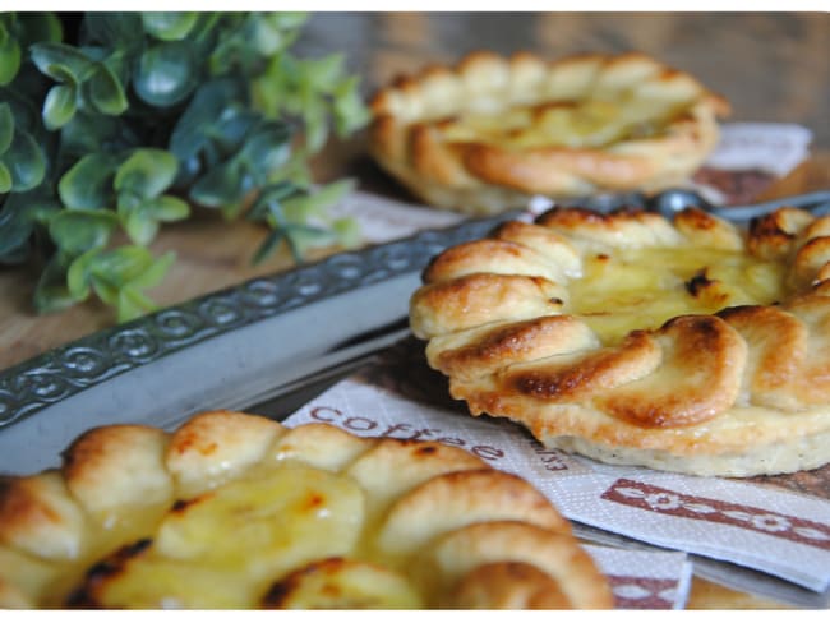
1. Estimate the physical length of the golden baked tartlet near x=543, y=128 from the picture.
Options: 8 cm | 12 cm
12 cm
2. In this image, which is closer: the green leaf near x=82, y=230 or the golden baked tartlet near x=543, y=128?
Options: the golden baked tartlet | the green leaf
the green leaf
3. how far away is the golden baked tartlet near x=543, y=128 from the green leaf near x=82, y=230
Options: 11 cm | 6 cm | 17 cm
17 cm
